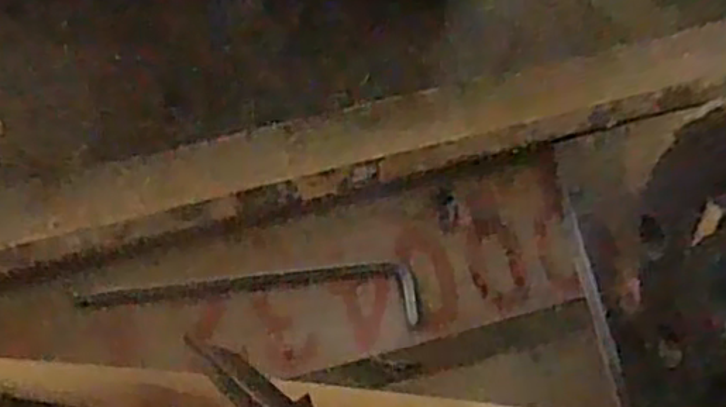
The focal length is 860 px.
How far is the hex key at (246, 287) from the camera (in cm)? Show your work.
Endpoints: (73, 295), (421, 315)
Actual size: about 18.9 cm
Size in the image = sqrt((421 - 73)^2 + (315 - 295)^2) = 349 px
Distance from the camera = focal length * actual size / size in the image = 860 * 18.9 / 349 = 46.6 cm
